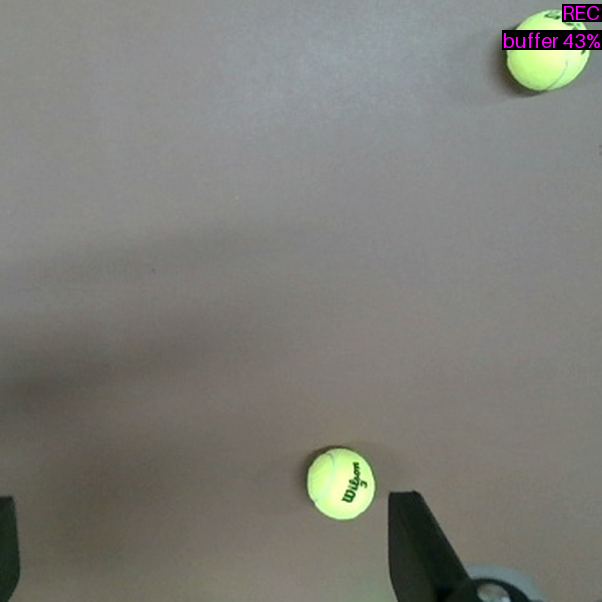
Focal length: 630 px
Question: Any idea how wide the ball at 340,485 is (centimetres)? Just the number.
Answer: 6.8

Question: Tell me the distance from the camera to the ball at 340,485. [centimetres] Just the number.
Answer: 61.2

